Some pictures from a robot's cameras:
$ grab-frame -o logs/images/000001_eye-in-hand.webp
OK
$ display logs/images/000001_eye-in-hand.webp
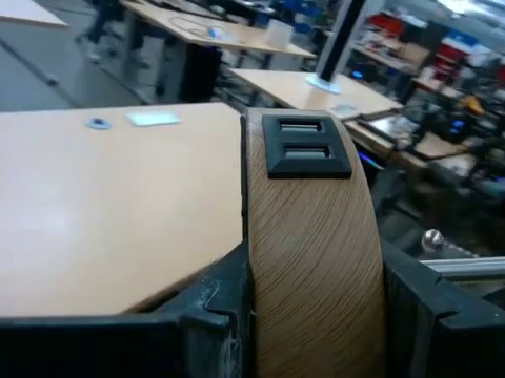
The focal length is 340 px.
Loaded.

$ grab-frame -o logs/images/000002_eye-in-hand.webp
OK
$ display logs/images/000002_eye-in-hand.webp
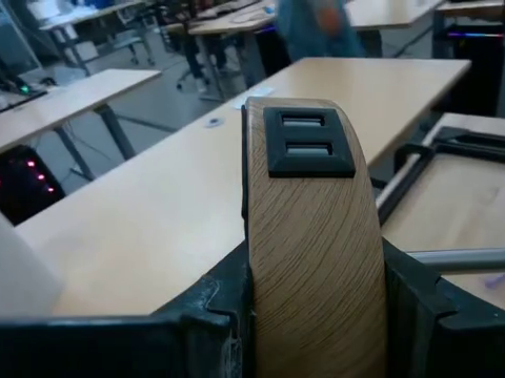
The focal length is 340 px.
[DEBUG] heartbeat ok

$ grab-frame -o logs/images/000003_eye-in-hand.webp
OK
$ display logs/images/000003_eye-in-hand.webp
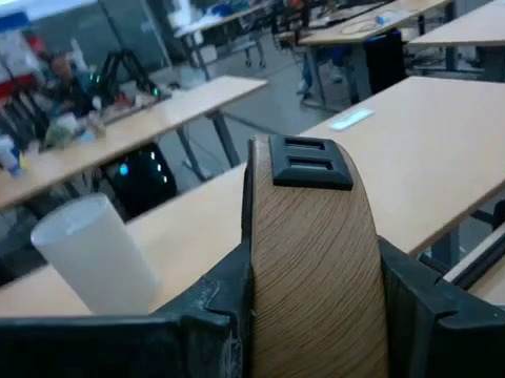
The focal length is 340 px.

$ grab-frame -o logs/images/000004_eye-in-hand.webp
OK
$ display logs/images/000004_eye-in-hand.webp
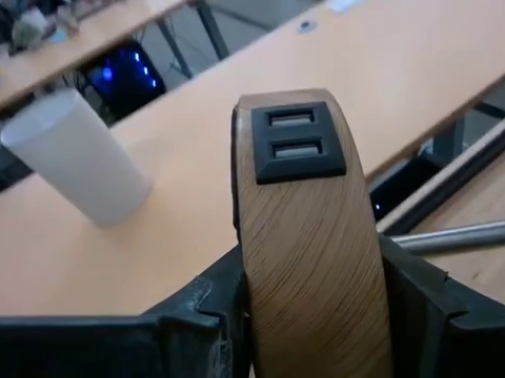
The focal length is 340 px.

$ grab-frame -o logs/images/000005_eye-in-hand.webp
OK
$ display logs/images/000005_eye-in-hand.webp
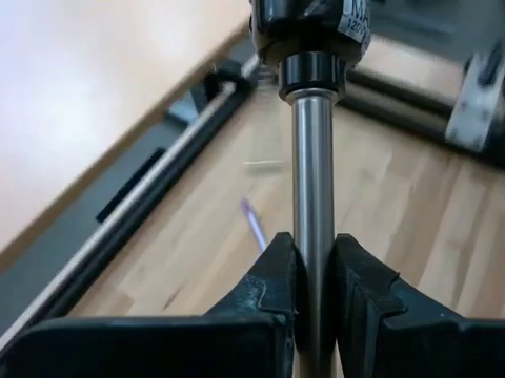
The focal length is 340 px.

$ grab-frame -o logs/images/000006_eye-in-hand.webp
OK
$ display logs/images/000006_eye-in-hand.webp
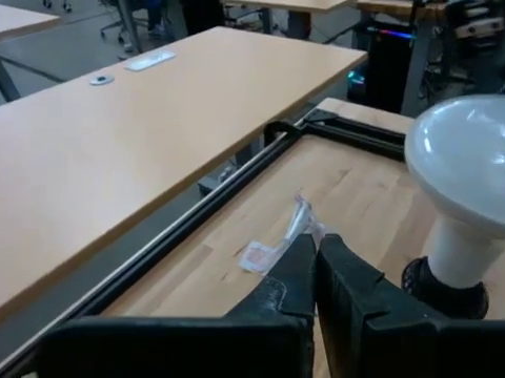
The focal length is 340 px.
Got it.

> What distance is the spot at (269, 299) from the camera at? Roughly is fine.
6 centimetres
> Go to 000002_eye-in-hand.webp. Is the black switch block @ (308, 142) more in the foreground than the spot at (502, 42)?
yes
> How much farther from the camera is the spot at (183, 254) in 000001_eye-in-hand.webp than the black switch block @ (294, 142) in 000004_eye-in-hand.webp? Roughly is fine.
66 centimetres
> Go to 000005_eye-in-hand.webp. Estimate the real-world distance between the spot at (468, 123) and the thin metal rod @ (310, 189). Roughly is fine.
44 centimetres
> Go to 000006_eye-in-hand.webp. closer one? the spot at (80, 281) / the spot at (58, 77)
the spot at (80, 281)
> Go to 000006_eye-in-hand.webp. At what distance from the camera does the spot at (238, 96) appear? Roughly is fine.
98 centimetres
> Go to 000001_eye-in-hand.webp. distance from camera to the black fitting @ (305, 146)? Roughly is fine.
10 centimetres
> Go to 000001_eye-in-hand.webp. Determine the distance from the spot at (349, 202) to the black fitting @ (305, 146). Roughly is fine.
2 centimetres
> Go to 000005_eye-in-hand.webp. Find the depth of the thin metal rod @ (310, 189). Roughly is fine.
9 centimetres
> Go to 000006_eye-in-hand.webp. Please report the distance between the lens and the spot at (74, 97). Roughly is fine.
107 centimetres
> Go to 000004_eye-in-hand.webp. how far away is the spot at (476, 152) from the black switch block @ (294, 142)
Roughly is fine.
51 centimetres
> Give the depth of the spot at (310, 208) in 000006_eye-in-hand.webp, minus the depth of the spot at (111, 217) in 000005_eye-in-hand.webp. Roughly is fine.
13 centimetres
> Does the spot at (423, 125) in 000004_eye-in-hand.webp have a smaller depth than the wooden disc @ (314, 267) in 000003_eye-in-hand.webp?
no
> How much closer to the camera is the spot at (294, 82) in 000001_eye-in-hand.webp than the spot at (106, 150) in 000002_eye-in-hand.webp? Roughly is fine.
48 centimetres
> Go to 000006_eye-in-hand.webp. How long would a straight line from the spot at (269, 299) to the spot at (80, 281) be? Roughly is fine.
59 centimetres
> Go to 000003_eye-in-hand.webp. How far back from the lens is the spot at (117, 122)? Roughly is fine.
235 centimetres
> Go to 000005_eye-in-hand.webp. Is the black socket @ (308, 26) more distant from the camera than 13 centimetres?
no
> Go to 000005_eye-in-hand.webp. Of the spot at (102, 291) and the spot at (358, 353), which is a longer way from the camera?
the spot at (102, 291)
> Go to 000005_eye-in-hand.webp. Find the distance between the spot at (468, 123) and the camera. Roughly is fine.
43 centimetres
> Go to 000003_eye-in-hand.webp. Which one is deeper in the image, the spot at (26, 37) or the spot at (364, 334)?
the spot at (26, 37)
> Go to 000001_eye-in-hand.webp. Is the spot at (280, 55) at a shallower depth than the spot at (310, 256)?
no
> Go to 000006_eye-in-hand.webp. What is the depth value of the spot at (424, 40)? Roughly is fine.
190 centimetres
